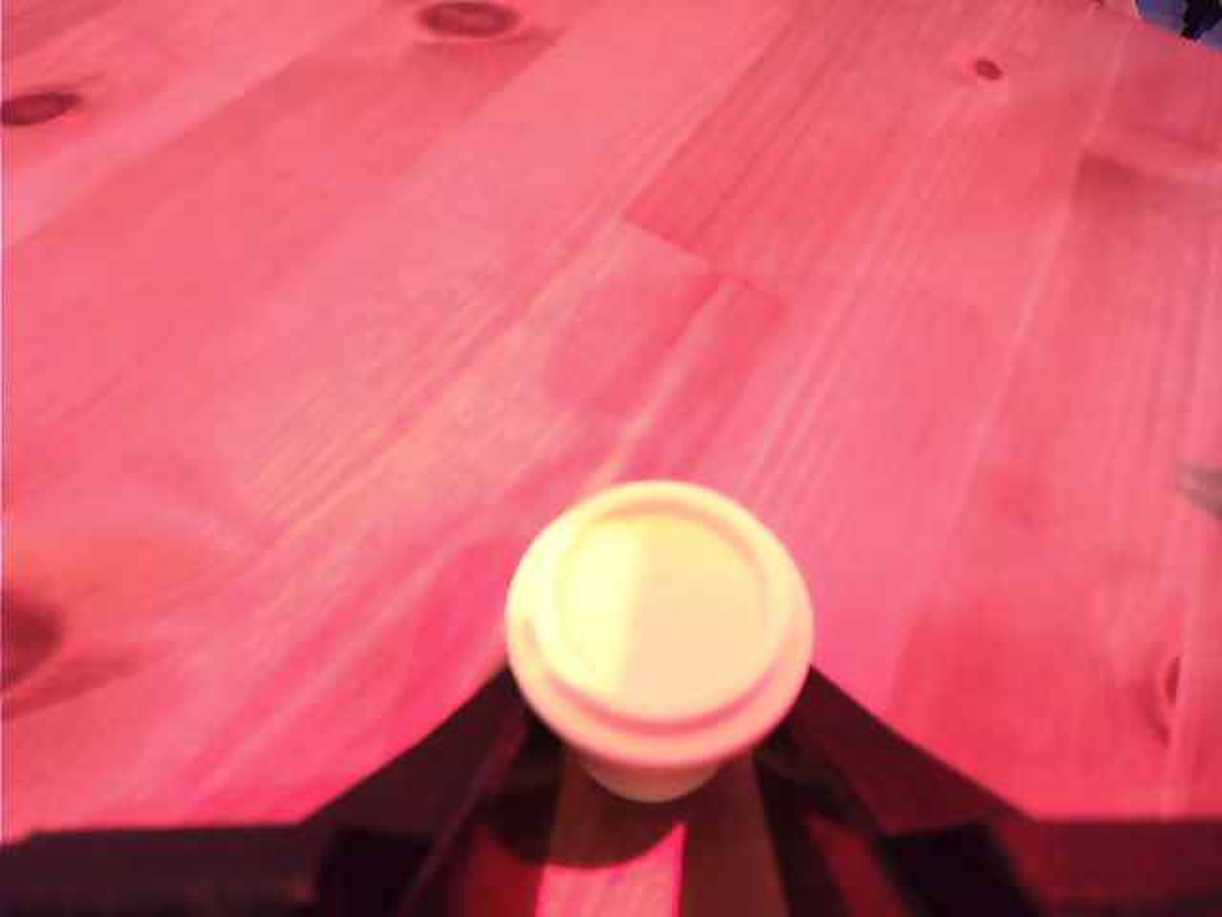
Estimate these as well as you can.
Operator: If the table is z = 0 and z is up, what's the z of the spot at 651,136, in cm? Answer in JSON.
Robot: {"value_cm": 0.0}
